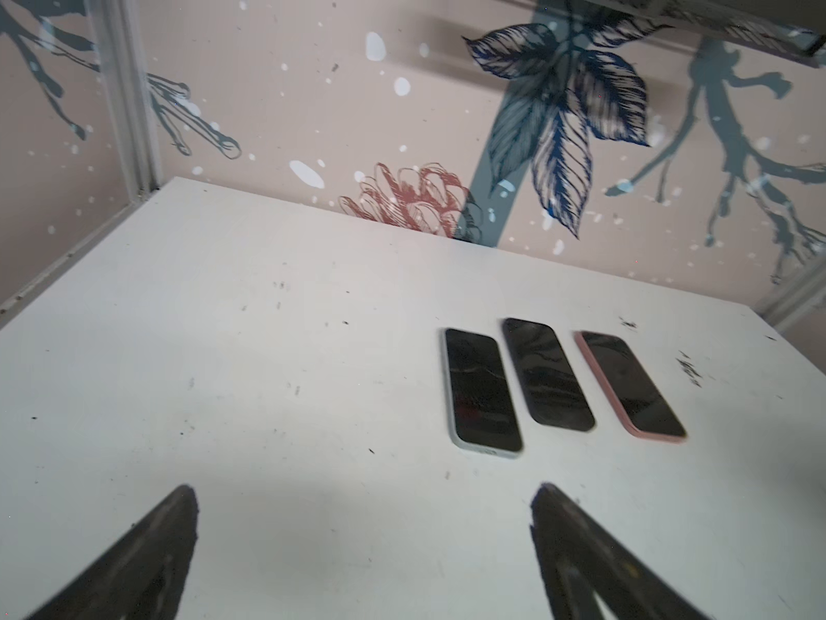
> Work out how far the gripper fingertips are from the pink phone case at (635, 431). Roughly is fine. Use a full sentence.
From the fingertips, the distance to the pink phone case comes to 43 centimetres.
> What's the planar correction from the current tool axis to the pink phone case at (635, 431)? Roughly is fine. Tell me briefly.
Shift 31 centimetres right and 21 centimetres down.
